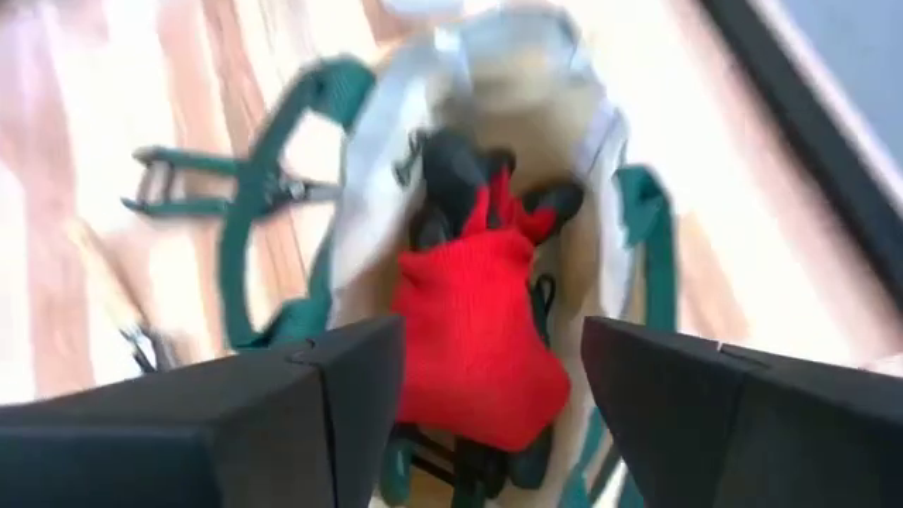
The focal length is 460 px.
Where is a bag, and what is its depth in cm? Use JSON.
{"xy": [494, 78], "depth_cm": 20.5}
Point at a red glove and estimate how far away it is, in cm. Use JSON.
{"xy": [487, 383], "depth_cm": 16.2}
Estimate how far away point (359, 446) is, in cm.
7.4
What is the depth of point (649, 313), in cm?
14.9
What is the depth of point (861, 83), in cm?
29.4
